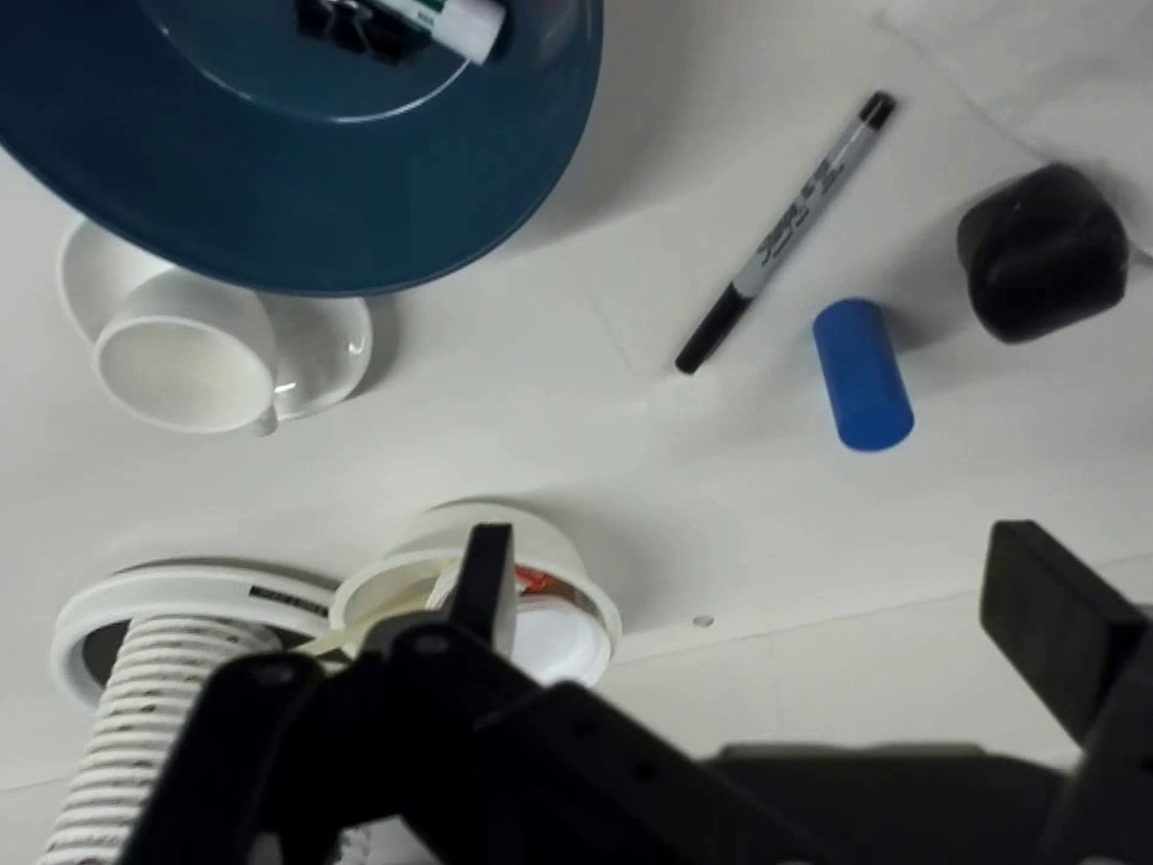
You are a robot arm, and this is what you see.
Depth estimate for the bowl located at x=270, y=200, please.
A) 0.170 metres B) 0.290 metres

B

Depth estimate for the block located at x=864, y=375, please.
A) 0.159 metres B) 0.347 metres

B

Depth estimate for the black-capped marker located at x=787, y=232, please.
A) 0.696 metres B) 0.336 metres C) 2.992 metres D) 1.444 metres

B

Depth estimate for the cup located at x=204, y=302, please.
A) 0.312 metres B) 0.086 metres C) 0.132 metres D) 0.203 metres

A

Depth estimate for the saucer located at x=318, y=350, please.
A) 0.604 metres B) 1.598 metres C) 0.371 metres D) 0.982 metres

C

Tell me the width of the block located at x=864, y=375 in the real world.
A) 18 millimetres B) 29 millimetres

B

